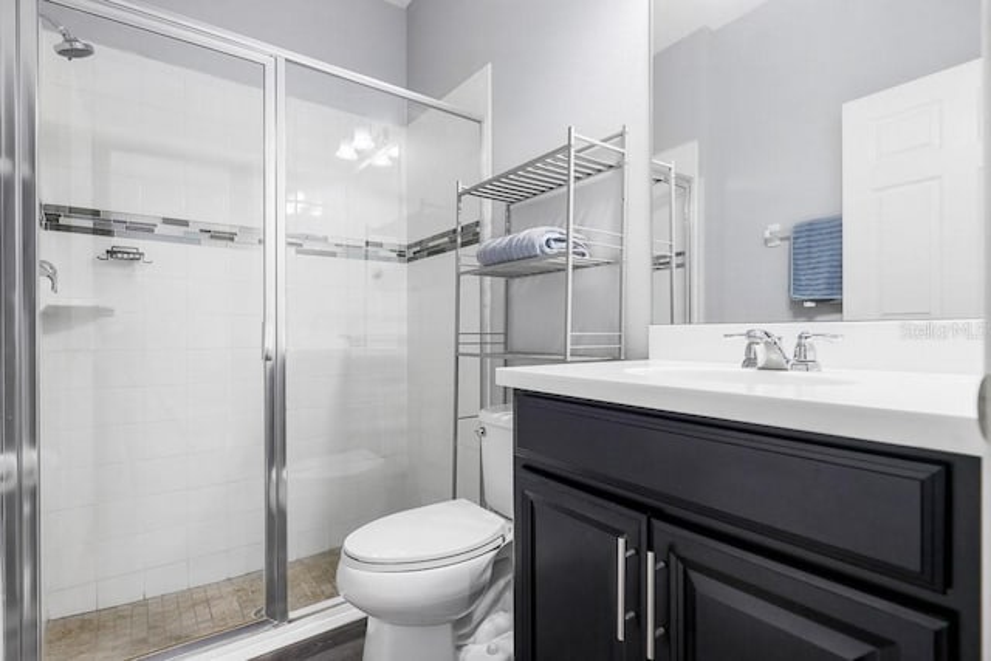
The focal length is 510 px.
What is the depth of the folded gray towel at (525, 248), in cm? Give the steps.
Edges: (476, 251), (586, 242)
True span ≈ 31.7 cm
Apparent span = √((586 − 476)² + (251 − 242)²) = 110 px
Depth = focal length × true span / apparent span = 510 × 31.7 / 110 = 147.0 cm
